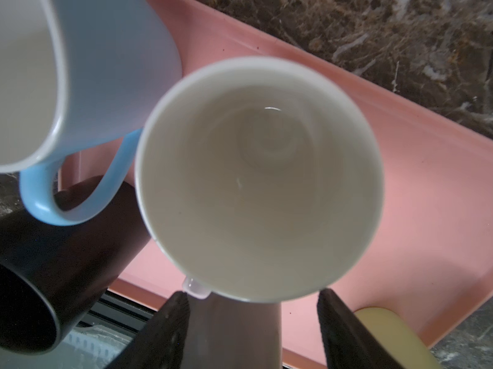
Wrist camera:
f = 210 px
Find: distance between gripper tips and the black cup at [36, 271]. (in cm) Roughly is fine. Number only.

12

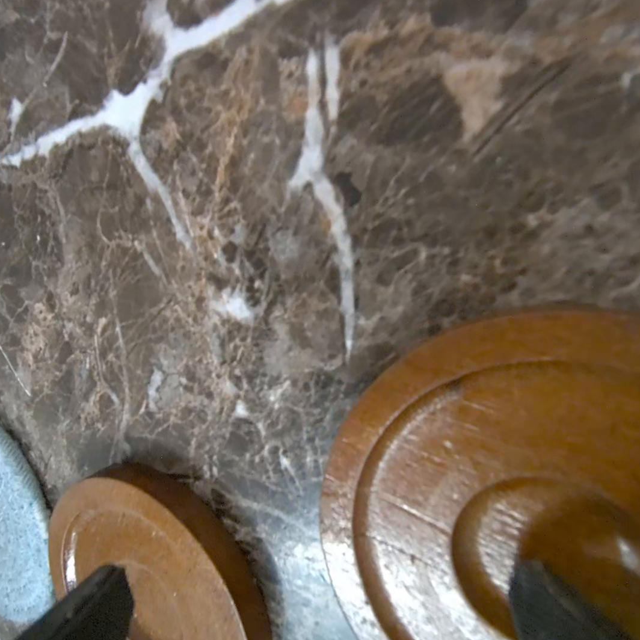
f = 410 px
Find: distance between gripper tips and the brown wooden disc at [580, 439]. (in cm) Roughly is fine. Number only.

6

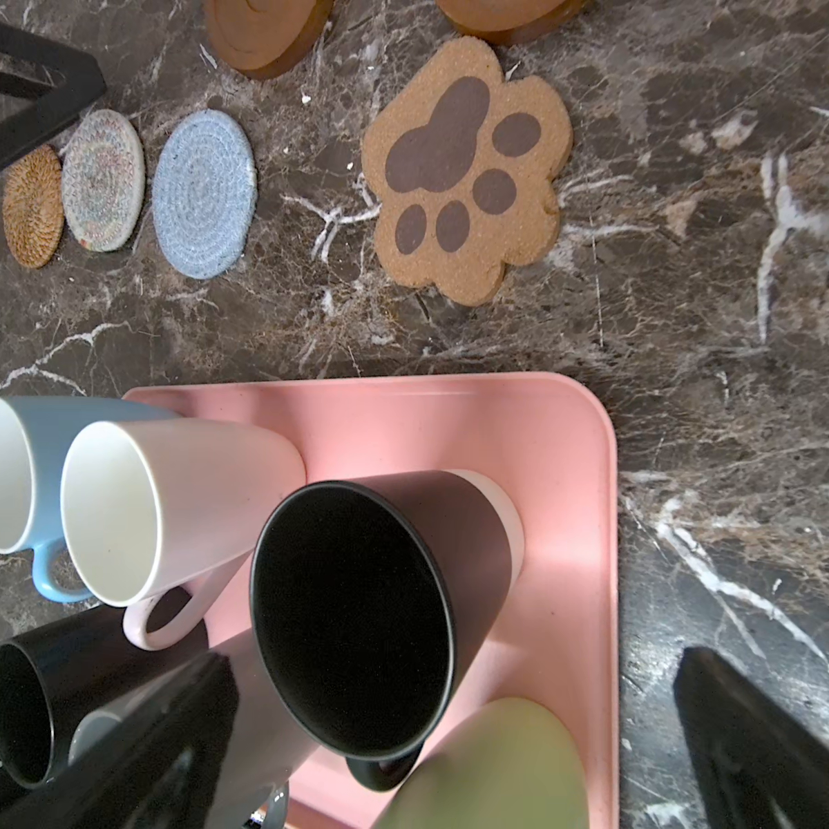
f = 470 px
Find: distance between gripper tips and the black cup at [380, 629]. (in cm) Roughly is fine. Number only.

14

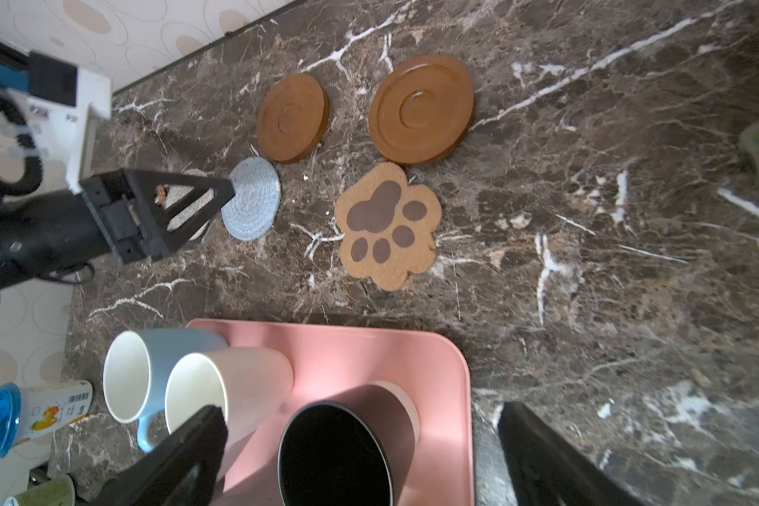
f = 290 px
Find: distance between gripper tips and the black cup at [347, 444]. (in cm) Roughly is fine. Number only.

21

